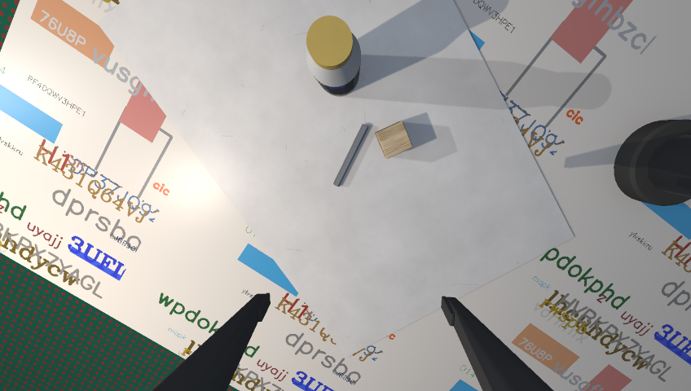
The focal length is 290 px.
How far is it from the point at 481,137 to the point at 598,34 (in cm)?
14.7

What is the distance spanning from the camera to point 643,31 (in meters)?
0.294

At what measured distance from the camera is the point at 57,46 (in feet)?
1.026

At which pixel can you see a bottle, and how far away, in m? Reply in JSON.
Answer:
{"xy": [333, 54], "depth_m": 0.191}

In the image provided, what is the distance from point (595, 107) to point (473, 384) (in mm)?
368

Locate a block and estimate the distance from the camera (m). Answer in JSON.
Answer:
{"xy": [393, 139], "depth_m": 0.295}

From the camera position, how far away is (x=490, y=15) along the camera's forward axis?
0.295 metres

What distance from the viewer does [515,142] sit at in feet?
1.051

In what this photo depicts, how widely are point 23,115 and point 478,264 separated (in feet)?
1.809

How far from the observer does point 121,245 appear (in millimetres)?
362

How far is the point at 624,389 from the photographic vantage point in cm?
38.8

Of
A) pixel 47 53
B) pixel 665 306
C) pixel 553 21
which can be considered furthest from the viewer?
pixel 665 306

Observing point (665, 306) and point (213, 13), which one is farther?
point (665, 306)

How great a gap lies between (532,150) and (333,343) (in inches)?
13.20

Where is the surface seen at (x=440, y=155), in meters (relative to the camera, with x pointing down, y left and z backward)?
(-0.045, -0.105, -0.325)

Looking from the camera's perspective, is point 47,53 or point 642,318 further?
point 642,318

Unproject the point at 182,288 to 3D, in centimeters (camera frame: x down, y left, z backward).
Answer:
(11.9, 20.7, -37.3)

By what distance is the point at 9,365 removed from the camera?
5.153 feet

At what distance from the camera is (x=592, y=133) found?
317 mm
